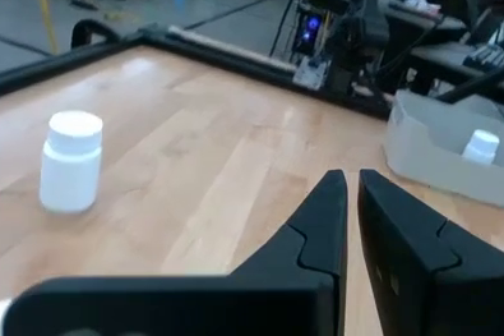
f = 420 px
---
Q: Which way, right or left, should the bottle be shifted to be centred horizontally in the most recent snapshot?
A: right
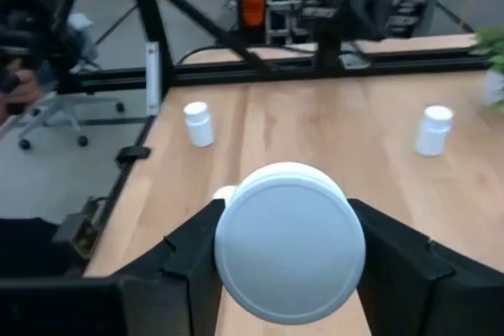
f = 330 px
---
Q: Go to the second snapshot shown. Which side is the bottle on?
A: right
